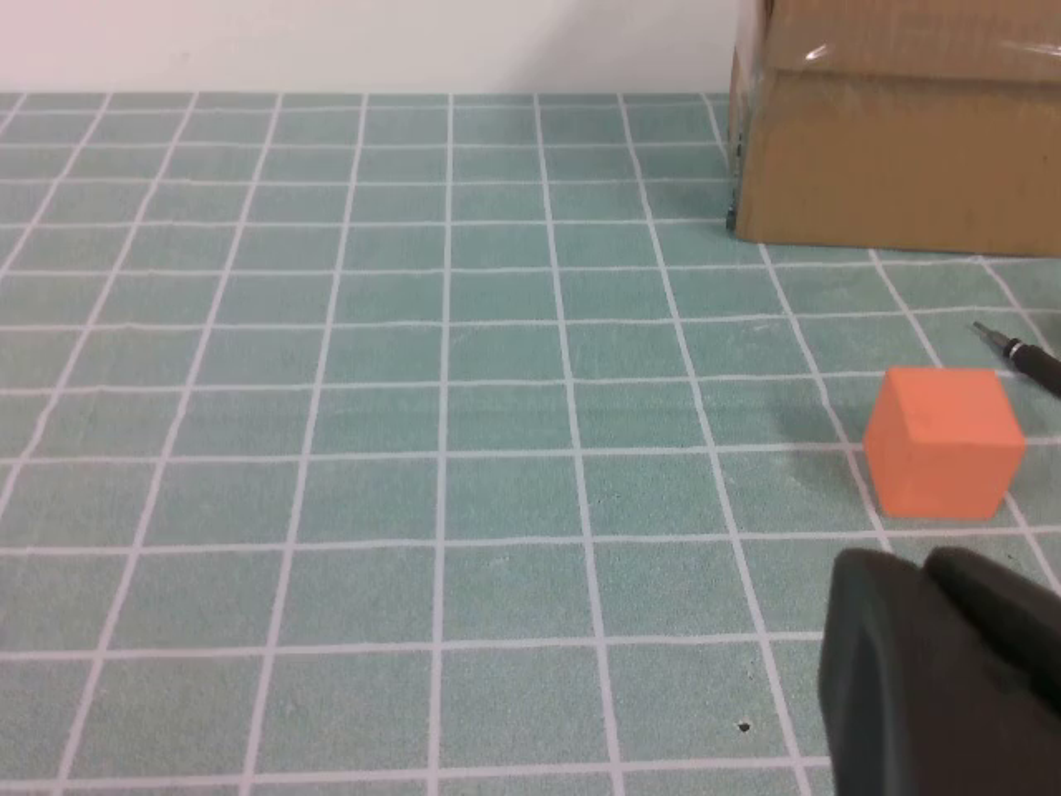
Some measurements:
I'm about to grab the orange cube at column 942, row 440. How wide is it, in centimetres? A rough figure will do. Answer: It's about 6 cm across.
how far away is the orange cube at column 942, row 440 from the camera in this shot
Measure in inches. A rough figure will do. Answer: Close to 13 in.
